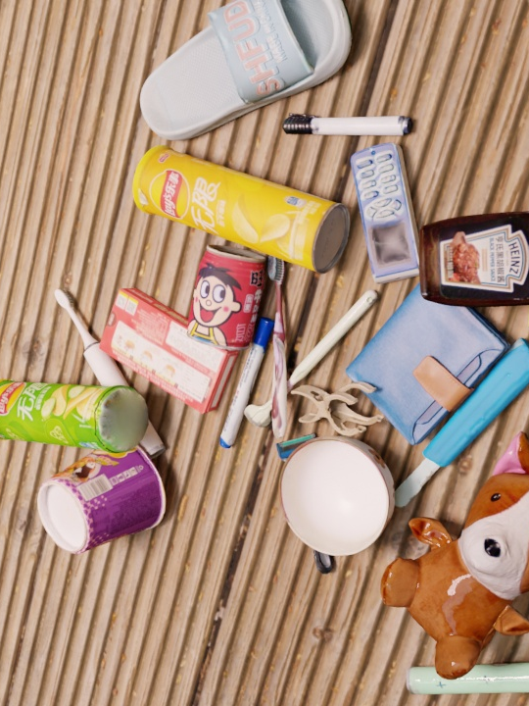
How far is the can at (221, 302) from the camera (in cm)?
89.8
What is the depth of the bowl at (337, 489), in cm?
86.5
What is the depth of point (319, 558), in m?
0.897
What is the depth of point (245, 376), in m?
0.920
